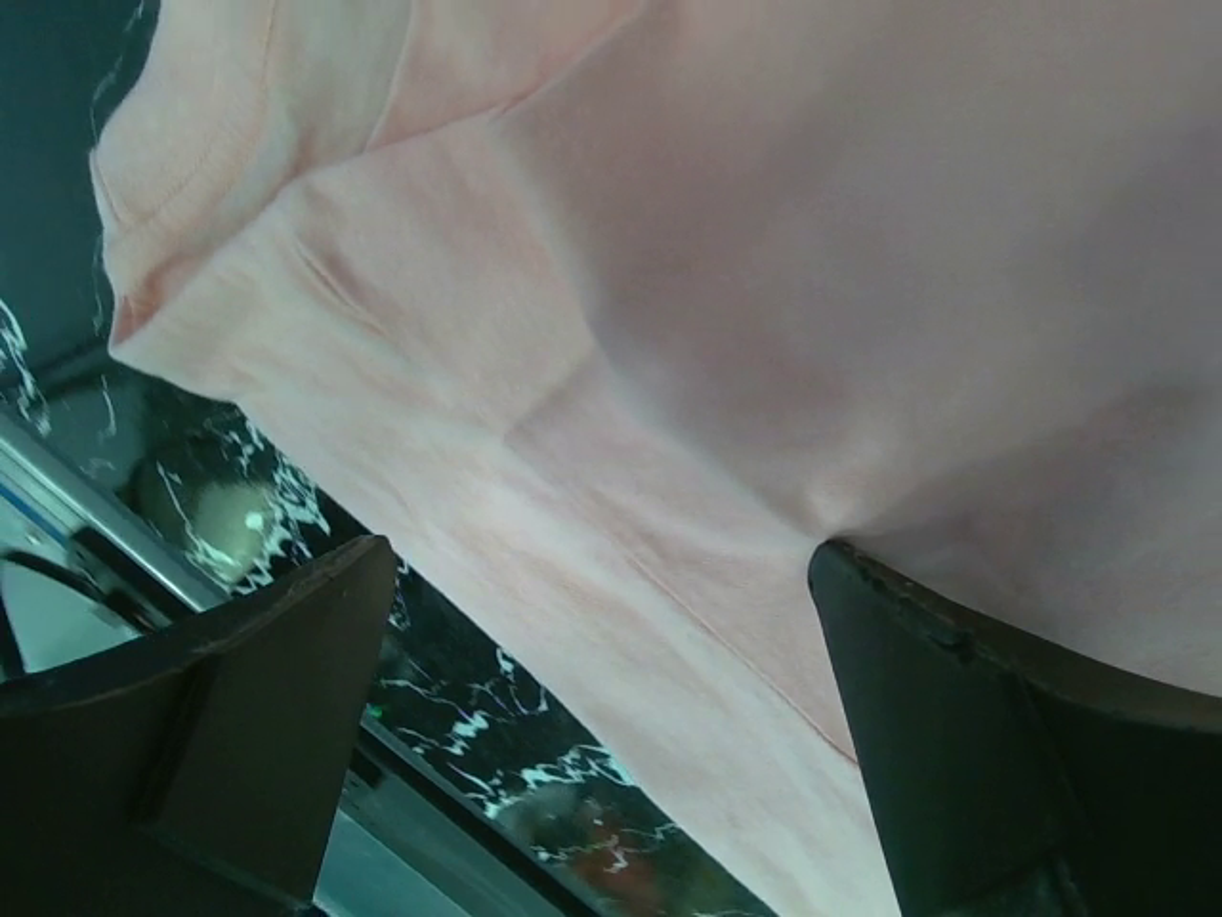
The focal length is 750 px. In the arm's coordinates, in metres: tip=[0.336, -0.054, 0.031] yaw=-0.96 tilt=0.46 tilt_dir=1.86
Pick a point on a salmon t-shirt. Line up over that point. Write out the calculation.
Salmon t-shirt: pixel (631, 300)
Going straight down, the gripper lands at: (642, 501)
Error right in the image ≈ -0.005 m
Error up in the image ≈ 0.046 m
Image right, in the arm's axes = (cos(yaw), sin(yaw)) = (cos(-0.96), sin(-0.96)) = (0.574, -0.819)
Image up, in the arm's axes = (-sin(yaw), cos(yaw)) = (0.819, 0.574)
Move = error right × image right + error up × image up = -0.005 × (0.574, -0.819) + 0.046 × (0.819, 0.574) = (0.035, 0.030) m
New position = tip + move = (0.336, -0.054) + (0.035, 0.030) = (0.371, -0.024) m
Length of the move = √(0.035² + 0.030²) = 0.046 m
Lined up already (within 0.02 m)? 0.046 ≥ 0.02, so no
